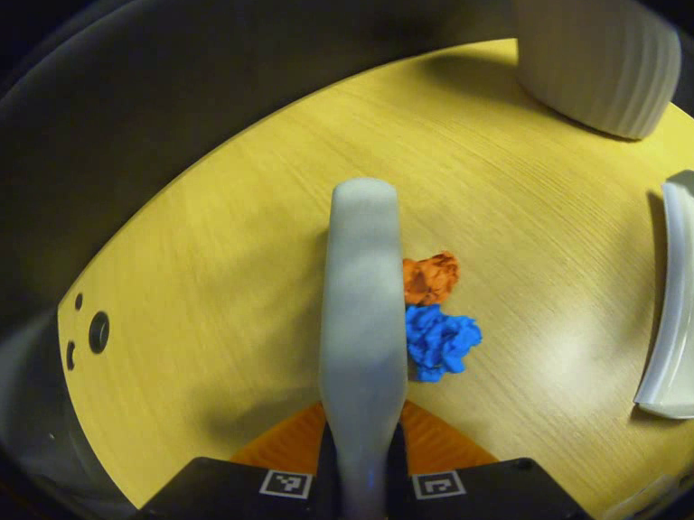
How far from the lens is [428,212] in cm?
18.9

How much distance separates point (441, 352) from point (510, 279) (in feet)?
0.227

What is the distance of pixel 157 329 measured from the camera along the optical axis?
198mm

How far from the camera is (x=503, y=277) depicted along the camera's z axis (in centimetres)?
15.6

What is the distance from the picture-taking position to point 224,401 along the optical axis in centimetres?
16.0

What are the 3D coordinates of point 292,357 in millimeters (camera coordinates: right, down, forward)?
(-34, 68, 165)

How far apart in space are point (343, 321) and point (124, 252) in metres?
0.290

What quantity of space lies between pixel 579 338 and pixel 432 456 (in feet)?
0.396

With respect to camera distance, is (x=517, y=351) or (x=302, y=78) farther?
(x=302, y=78)

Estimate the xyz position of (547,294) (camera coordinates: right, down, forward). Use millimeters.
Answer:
(122, 23, 145)

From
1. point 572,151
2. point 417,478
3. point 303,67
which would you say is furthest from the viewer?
point 303,67

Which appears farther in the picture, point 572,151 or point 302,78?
point 302,78

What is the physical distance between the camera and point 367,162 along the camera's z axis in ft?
0.730

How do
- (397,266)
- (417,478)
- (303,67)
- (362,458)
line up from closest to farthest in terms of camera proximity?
1. (417,478)
2. (362,458)
3. (397,266)
4. (303,67)

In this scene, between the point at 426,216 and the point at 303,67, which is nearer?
the point at 426,216

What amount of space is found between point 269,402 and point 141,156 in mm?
290

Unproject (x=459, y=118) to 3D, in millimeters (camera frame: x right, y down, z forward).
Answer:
(105, -153, 229)

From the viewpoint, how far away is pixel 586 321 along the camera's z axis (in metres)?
0.129

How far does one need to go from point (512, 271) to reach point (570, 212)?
0.076m

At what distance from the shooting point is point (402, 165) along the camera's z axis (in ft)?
0.700

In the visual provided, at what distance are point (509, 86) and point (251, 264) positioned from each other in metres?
0.360

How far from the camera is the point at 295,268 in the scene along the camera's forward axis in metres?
0.192

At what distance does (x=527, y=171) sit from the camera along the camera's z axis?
185 millimetres
